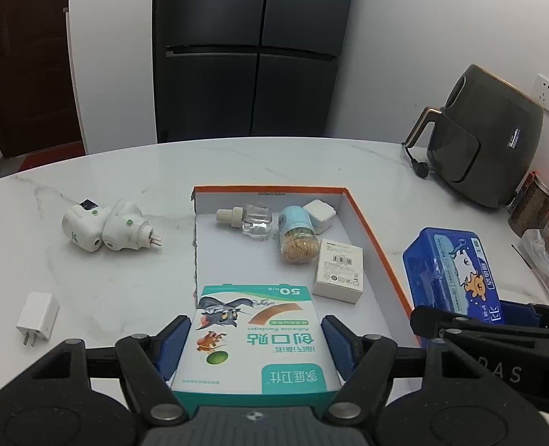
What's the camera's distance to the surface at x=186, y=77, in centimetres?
It's about 117.8cm away.
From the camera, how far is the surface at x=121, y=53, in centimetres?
It's roughly 97.9cm from the lens.
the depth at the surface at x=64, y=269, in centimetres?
It's about 33.0cm away.
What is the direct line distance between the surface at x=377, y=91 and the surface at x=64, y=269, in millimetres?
About 1313mm, straight-line.
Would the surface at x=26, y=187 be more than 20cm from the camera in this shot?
yes
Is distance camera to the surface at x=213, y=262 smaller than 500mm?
yes
